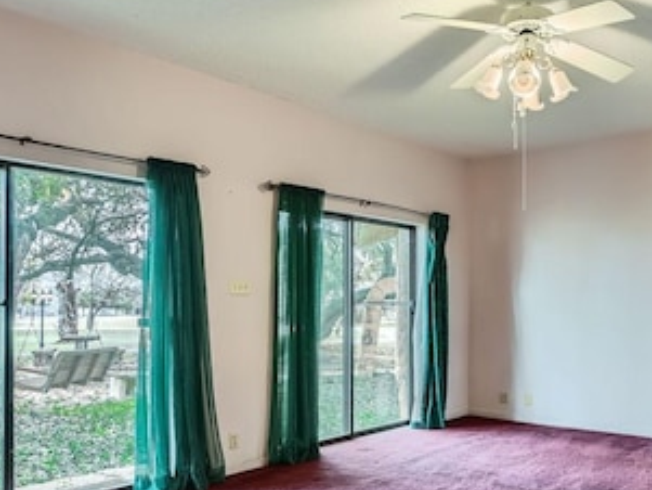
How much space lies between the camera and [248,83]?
5159 millimetres

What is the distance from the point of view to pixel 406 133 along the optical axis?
624 centimetres

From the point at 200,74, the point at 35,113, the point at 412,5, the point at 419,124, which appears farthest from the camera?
the point at 419,124

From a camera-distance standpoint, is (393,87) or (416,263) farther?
(416,263)

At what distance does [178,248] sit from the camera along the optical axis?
4644mm

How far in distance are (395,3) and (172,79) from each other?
189 centimetres

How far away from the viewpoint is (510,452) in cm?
532

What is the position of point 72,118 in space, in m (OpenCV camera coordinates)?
(-1.46, -0.74, 4.40)

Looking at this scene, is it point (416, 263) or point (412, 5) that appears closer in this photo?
point (412, 5)

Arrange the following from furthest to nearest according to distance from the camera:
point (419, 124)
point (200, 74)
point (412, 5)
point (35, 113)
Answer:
point (419, 124), point (200, 74), point (35, 113), point (412, 5)

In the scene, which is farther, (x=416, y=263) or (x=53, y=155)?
(x=416, y=263)

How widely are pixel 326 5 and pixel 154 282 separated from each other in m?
2.09

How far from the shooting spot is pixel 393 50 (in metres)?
4.23

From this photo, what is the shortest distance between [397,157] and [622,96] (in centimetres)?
228

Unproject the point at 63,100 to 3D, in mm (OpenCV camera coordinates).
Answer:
(-1492, -833, 4366)

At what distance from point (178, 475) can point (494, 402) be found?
3.60 m

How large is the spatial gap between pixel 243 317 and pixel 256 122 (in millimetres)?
1488

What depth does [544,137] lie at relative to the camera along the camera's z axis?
6148mm

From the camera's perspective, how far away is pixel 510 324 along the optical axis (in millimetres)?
6734

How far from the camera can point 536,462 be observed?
194 inches

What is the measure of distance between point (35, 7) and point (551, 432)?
514 cm

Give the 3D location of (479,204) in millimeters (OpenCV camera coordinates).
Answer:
(1699, -435, 7113)

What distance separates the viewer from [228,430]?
4.99 m
